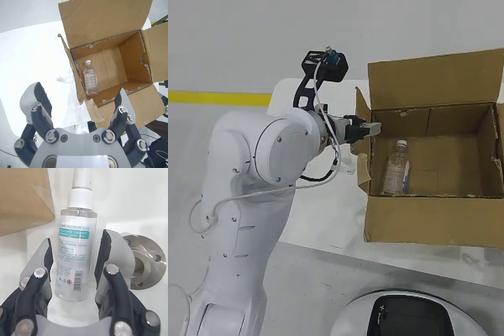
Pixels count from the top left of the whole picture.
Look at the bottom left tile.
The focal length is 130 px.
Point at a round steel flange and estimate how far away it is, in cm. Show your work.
Position in the image: (147, 266)
Edge pixels: (141, 235), (150, 287)
Span in the image = √((150 - 141)² + (287 - 235)²) = 53 px
Actual span ≈ 4.9 cm
Distance = focal length × actual span / span in the image = 130 × 4.9 / 53 = 12.0 cm
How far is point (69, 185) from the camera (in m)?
0.162
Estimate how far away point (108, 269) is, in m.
0.079
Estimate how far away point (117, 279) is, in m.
0.076
